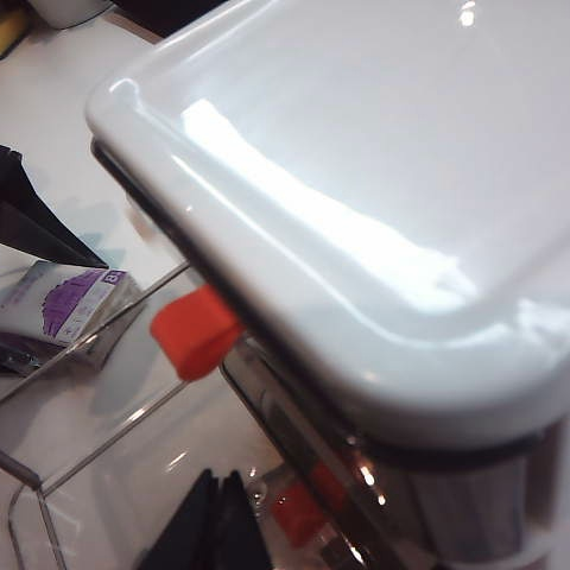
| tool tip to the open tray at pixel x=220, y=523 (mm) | 7 |
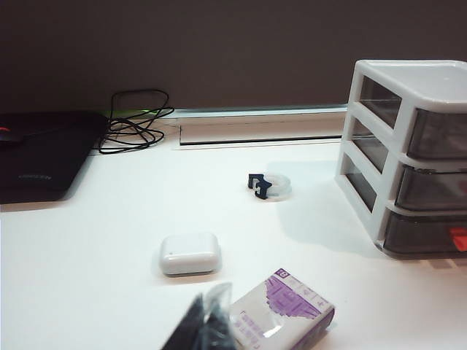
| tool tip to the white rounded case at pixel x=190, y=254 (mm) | 210 |
